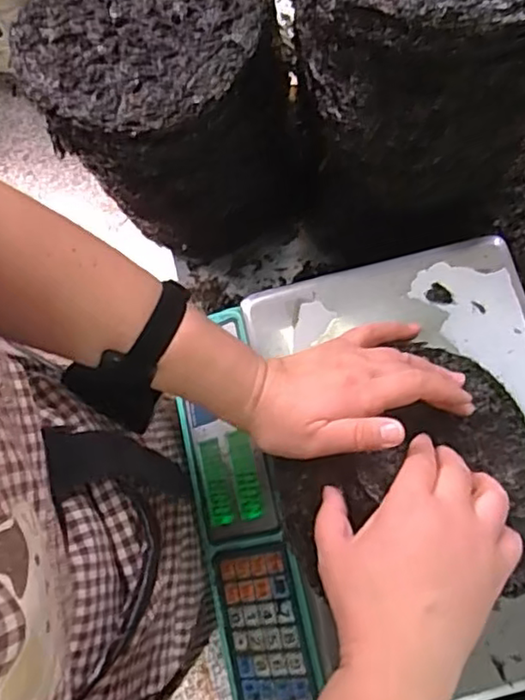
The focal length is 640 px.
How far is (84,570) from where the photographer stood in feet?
1.246

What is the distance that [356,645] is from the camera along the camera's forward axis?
0.360 meters

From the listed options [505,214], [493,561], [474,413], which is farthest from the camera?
[505,214]

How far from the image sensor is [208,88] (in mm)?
445

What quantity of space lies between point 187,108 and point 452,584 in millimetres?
352

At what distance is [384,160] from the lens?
49.1cm

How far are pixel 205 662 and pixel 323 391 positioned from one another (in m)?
0.998

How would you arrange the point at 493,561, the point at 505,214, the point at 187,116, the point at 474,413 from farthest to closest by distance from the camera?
the point at 505,214
the point at 474,413
the point at 187,116
the point at 493,561

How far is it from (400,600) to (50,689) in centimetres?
18.9

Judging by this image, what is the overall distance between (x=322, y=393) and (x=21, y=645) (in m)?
0.263

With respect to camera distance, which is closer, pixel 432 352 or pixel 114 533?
pixel 114 533

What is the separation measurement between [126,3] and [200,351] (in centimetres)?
28.1

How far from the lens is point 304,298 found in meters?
0.529

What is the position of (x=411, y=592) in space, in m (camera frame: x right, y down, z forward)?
(0.082, 0.131, 0.367)

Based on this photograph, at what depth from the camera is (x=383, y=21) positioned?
13.60 inches

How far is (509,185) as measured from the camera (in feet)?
2.326

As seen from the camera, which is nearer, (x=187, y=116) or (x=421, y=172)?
(x=187, y=116)

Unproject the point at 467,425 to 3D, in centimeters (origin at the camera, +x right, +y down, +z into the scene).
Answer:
(15.6, 5.5, 48.8)

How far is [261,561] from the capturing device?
0.538 meters

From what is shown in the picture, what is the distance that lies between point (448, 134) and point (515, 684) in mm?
392

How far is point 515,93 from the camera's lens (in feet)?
1.356

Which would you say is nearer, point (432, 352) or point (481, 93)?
point (481, 93)

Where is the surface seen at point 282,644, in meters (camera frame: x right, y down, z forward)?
(0.017, 0.224, 0.526)
